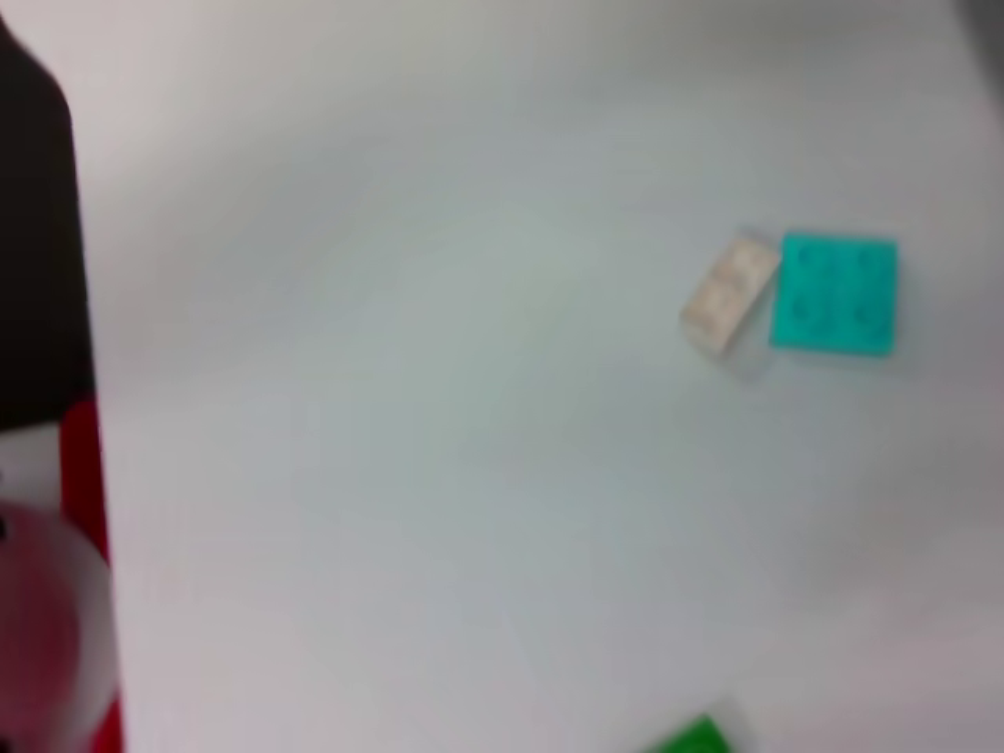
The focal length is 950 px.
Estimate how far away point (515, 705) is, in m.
0.258
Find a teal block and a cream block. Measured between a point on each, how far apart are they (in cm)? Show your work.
Teal block: pixel (836, 294), depth ~ 26.7 cm
Cream block: pixel (728, 294), depth ~ 27.4 cm
Gap in the image plane ~ 2.8 cm
Depth gap = 27.4 - 26.7 = 0.7 cm
Distance = sqrt(gap in the image plane**2 + depth gap**2) = sqrt(2.8**2 + 0.7**2) = 2.9 cm
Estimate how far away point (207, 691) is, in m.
0.268
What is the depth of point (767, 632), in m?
0.256
